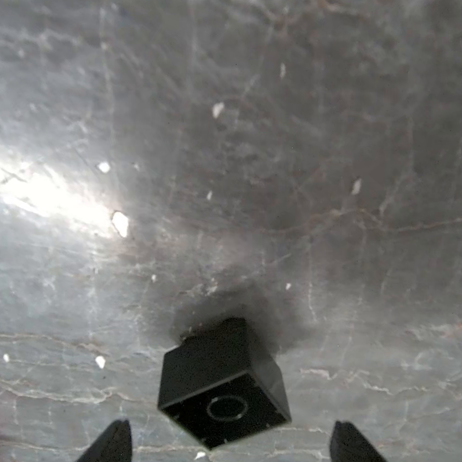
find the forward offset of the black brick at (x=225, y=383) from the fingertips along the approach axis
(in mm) Approx. 8 mm
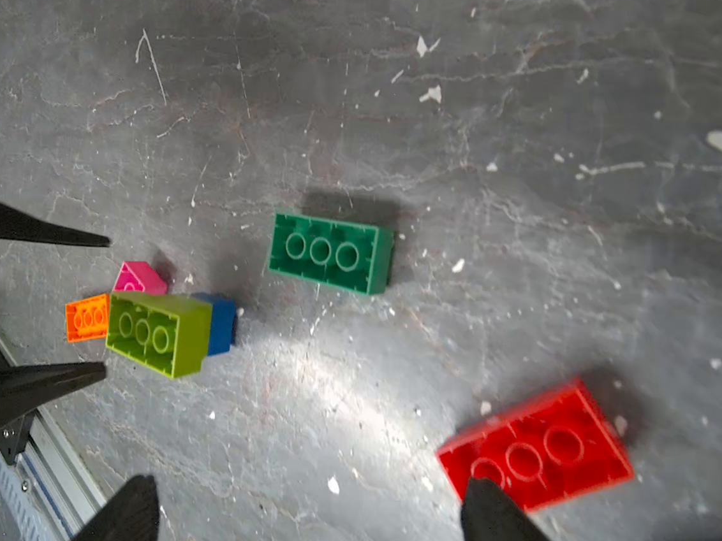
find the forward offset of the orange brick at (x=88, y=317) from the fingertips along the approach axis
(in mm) Approx. 243 mm
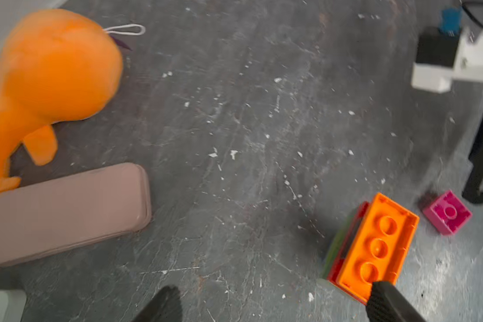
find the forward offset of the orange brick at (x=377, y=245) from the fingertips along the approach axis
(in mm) Approx. 83 mm
